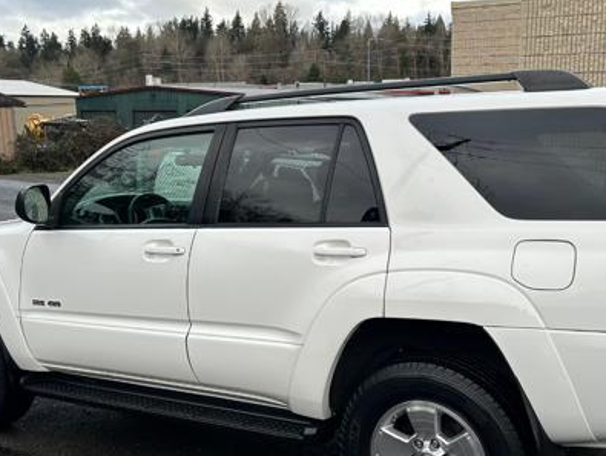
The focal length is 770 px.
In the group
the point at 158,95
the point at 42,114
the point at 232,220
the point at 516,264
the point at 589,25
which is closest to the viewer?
the point at 516,264

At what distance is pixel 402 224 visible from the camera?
124 inches

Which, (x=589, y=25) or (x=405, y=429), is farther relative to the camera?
(x=589, y=25)

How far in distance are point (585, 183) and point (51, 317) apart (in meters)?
2.83

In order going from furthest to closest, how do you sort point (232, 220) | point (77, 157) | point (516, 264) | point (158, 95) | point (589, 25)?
point (158, 95) → point (77, 157) → point (589, 25) → point (232, 220) → point (516, 264)

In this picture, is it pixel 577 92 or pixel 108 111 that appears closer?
pixel 577 92

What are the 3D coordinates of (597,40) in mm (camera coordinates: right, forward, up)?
(3593, 9301, 2281)

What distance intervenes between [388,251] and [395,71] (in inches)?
3058

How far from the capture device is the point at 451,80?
3471 mm

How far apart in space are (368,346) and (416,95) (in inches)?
44.9

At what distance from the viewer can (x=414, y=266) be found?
3.07 m

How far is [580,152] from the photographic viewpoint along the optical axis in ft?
9.52

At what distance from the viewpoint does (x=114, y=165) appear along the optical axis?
4.21 meters

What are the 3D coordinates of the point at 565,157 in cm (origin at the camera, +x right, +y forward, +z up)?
(102, 293, 27)

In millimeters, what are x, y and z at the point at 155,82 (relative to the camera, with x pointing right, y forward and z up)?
(-11607, 62336, 11491)

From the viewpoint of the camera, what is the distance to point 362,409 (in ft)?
10.6

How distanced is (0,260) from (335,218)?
2.12 meters

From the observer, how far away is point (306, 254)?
3330 millimetres

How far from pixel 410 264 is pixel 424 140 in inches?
21.2

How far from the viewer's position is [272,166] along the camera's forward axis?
3.63 meters

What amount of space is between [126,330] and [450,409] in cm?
171

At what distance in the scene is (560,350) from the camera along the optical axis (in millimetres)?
2776

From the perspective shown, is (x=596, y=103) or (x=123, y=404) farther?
(x=123, y=404)
